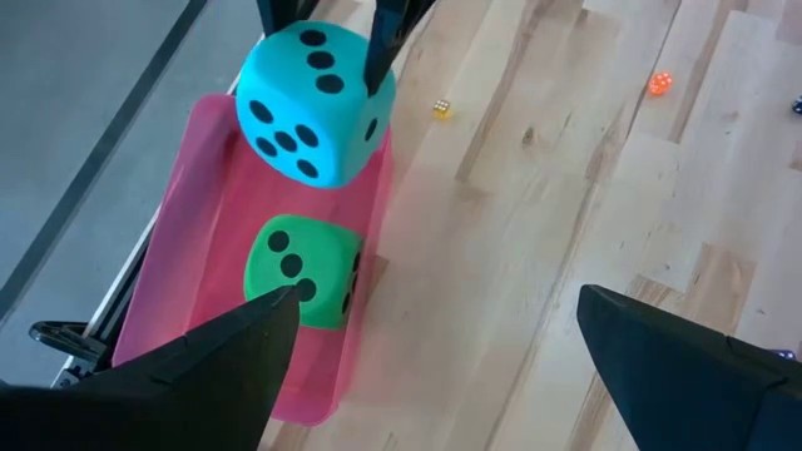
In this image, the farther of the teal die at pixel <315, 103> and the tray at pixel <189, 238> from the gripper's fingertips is the tray.
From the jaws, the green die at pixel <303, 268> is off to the left as seen in the photo.
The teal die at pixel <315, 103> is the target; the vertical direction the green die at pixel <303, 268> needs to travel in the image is up.
